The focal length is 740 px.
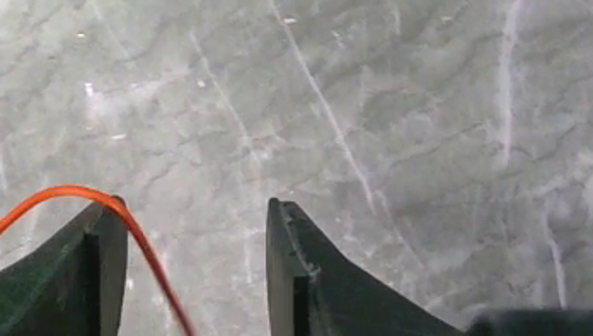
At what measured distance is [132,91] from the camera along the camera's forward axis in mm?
198

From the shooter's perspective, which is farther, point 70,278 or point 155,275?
point 155,275

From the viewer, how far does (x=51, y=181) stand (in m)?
0.209

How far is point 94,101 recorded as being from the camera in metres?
0.200

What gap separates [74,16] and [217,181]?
0.060 metres

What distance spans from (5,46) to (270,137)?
79mm

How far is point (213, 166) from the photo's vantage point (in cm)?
20.0

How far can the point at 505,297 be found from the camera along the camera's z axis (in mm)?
196

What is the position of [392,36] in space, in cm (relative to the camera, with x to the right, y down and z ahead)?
(2.3, -3.2, 18.4)

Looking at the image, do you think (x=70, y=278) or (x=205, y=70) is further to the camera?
(x=205, y=70)

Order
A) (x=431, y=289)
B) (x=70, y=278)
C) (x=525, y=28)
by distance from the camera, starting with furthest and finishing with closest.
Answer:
(x=431, y=289)
(x=525, y=28)
(x=70, y=278)

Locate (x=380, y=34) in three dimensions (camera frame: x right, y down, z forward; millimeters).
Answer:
(20, -33, 184)

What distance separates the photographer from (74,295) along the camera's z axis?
10.7cm

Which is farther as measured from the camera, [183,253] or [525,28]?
[183,253]

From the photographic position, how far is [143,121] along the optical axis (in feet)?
0.655

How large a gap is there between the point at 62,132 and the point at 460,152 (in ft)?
0.355

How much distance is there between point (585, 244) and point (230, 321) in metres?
0.095

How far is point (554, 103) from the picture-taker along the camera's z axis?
0.182 meters

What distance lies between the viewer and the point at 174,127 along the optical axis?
19.9 centimetres

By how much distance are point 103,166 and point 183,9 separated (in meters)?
0.050

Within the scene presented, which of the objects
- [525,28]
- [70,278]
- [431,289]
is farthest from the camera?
[431,289]

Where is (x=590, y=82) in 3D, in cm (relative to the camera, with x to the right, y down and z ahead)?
(6.8, -2.0, 18.0)

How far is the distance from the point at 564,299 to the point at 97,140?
0.129 metres
